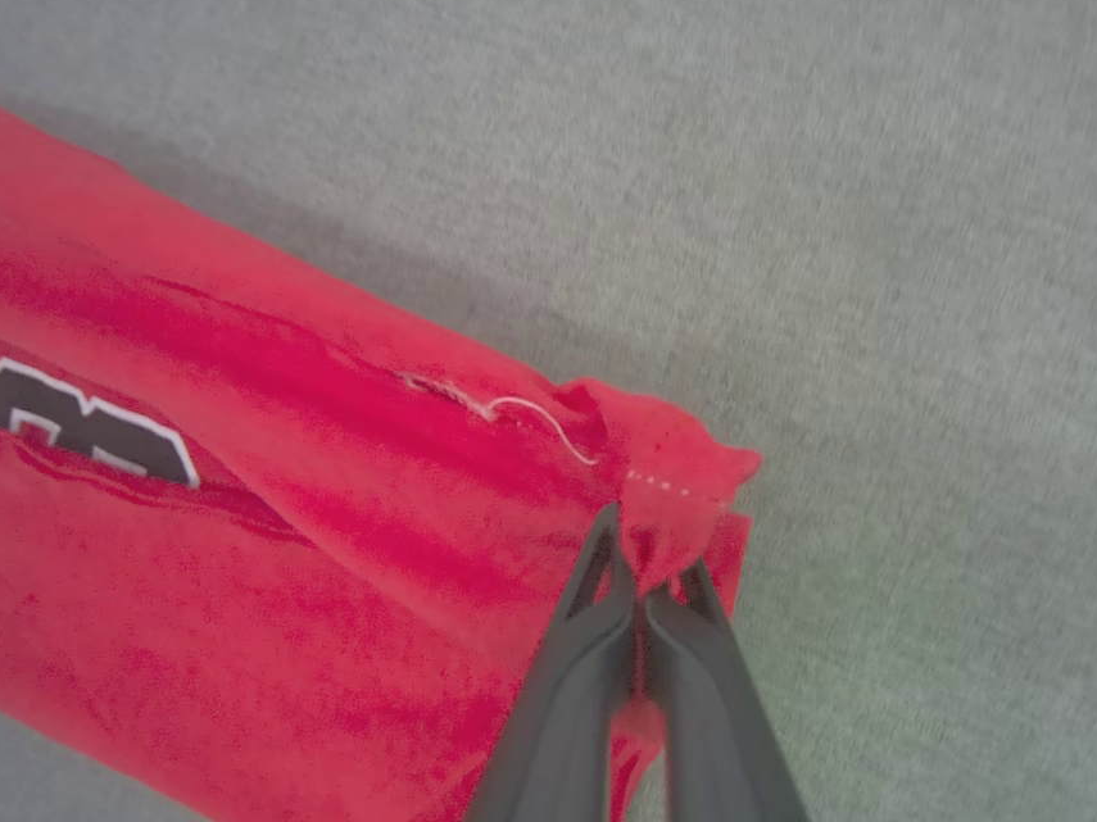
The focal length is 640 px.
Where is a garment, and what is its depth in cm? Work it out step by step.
Pixel: (229, 573)
Edges: (85, 751), (300, 263)
Size in the image = √((300 - 85)² + (751 - 263)²) = 533 px
Real size ≈ 13.8 cm
Depth = focal length × real size / size in the image = 640 × 13.8 / 533 = 16.6 cm
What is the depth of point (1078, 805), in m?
0.143
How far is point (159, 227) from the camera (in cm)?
16.0
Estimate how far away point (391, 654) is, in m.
0.151
